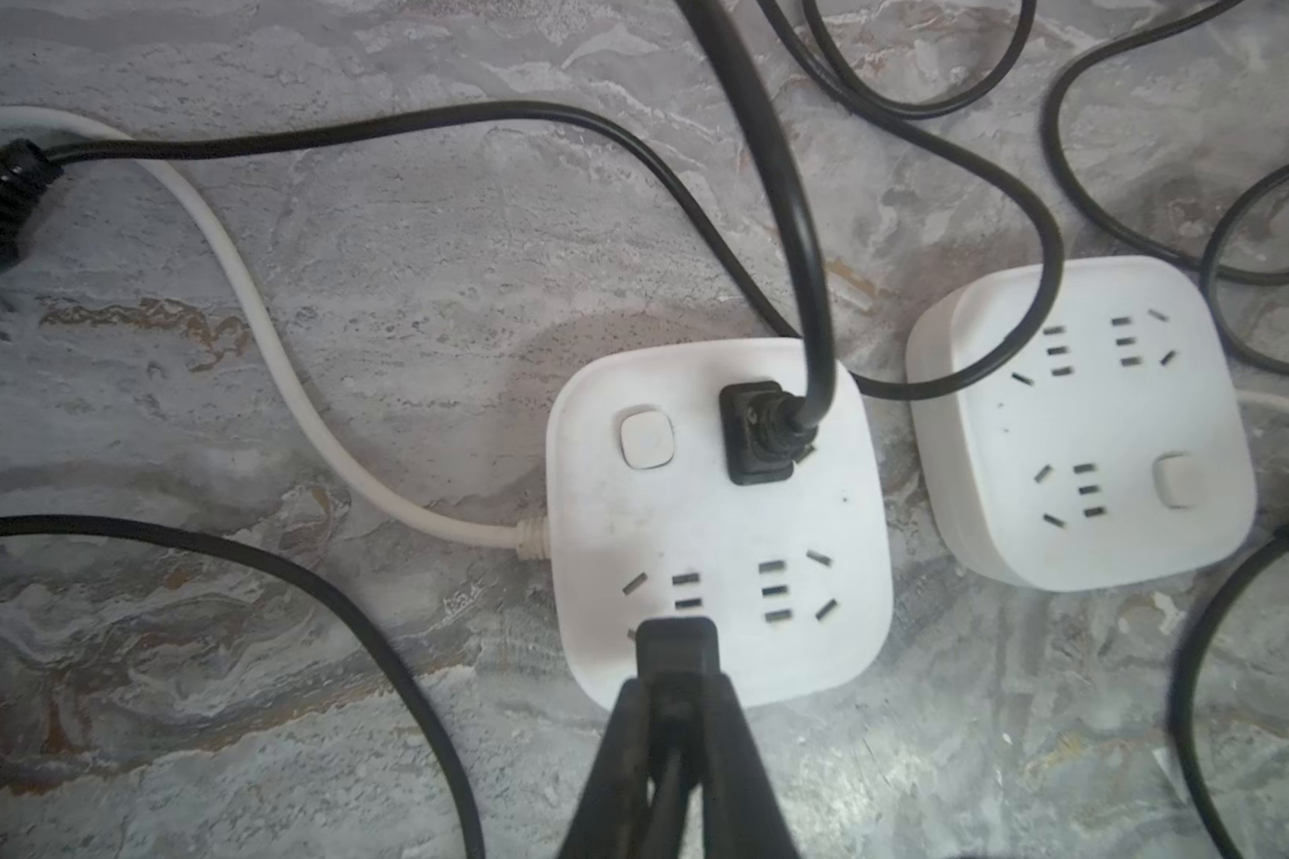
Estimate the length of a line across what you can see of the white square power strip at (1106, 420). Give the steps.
Actual size ≈ 10.1 cm
Opposite edges: (922, 466), (1233, 389)
Apparent size = √((1233 − 922)² + (466 − 389)²) = 320 px
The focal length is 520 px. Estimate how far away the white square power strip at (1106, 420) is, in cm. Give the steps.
Distance = focal length × actual size ÷ apparent size = 520 × 10.1 ÷ 320 = 16.4 cm
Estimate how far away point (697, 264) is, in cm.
18.9
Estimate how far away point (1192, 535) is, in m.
0.16
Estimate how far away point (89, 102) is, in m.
0.18
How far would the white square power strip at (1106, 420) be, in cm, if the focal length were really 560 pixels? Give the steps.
Distance = focal length × actual size ÷ apparent size = 560 × 10.1 ÷ 320 = 17.7 cm
